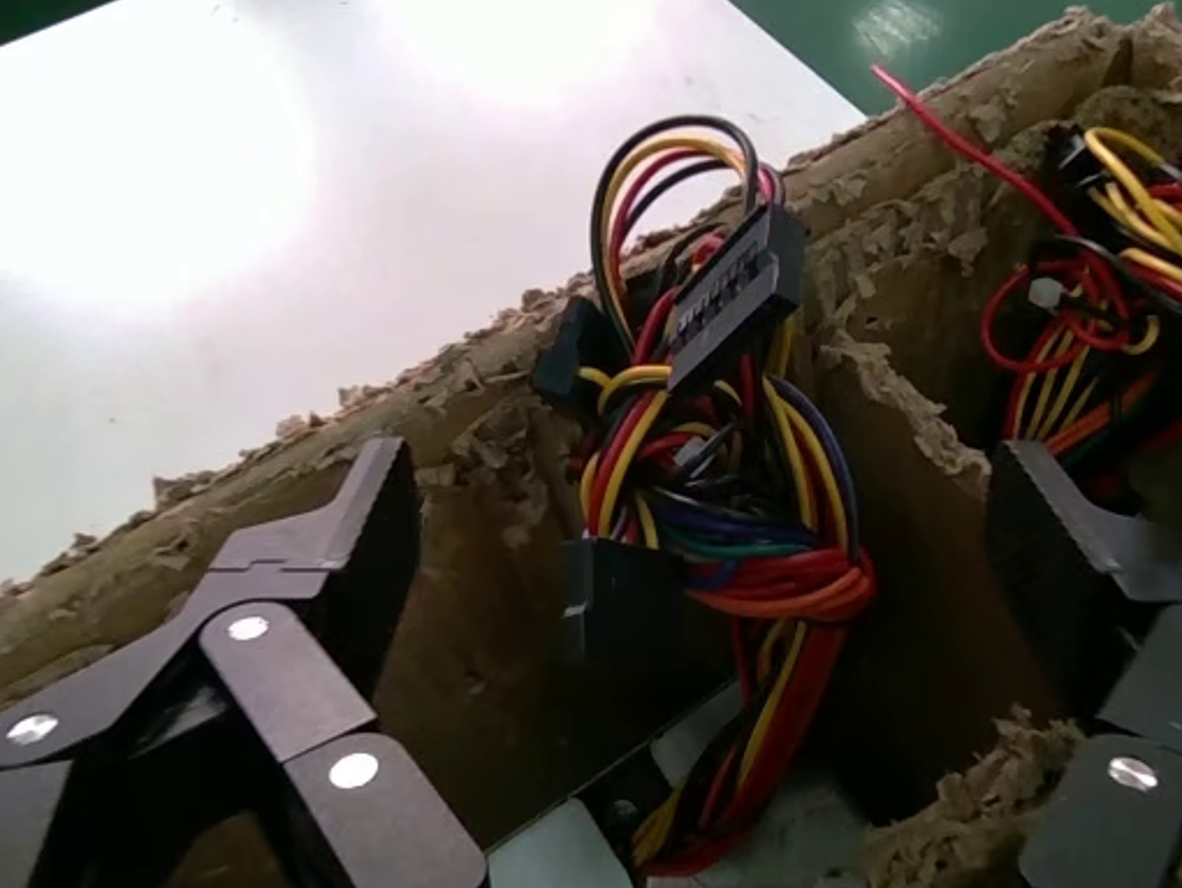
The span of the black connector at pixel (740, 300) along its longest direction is 3.0 cm.
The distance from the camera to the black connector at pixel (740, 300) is 16.2 cm.
